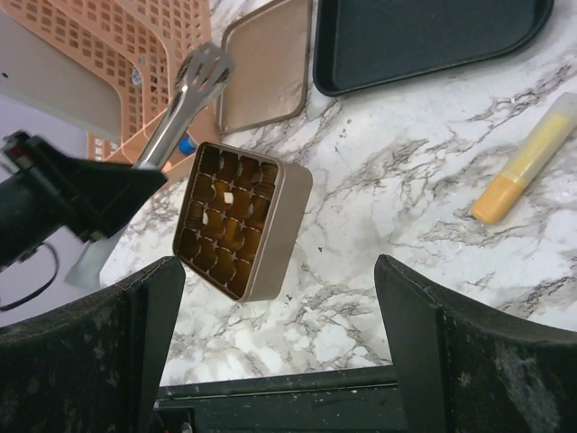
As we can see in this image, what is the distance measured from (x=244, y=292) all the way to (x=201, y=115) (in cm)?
30.8

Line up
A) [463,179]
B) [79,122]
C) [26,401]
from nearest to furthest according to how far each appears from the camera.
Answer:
[26,401] → [463,179] → [79,122]

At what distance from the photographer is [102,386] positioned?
8.6cm

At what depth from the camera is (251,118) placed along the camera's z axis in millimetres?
535

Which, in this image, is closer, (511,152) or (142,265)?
(511,152)

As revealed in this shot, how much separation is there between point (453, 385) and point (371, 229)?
0.318m

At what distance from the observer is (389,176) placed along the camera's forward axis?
0.382m

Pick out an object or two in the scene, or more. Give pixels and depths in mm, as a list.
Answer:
- square gold tin [278, 230]: 428 mm

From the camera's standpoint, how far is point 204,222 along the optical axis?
539 millimetres

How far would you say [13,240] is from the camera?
27.5 centimetres

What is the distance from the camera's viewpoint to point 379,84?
380mm

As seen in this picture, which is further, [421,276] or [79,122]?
[79,122]

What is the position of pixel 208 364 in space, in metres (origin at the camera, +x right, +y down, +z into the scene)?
(-0.129, 0.228, 0.550)

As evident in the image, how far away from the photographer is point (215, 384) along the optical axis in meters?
0.538

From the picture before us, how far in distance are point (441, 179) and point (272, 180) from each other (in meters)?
0.191

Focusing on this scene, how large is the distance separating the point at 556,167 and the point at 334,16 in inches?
12.39

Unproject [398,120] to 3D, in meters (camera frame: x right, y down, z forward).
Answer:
(0.116, -0.107, 0.382)

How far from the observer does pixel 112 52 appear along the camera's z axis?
657mm
